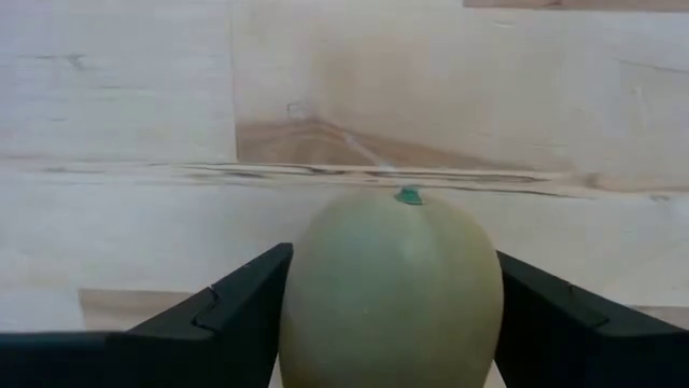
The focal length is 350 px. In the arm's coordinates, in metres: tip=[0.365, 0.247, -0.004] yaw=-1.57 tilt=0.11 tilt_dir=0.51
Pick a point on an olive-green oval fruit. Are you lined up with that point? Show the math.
Olive-green oval fruit: pixel (393, 268)
Where the gripper would land: (385, 254)
Offset right in the image: about 0.000 m
Offset up in the image: about 0.012 m (as if seen from straight overhead; perspective puts the point's pixel below the landing spot)
Image right, in the arm's axes = (cos(yaw), sin(yaw)) = (cos(-1.57), sin(-1.57)) = (0.001, -1.000)
Image up, in the arm's axes = (-sin(yaw), cos(yaw)) = (1.000, 0.001)
Move = offset right * image right + offset up * image up = 0.000 * (0.001, -1.000) + 0.012 * (1.000, 0.001) = (0.012, 0.000) m
Goal = tip + move = (0.365, 0.247) + (0.012, 0.000) = (0.377, 0.247) m
Length of the move = sqrt(0.012^2 + 0.000^2) = 0.012 m
Lined up (within 0.02 m)? 0.012 < 0.02, so yes
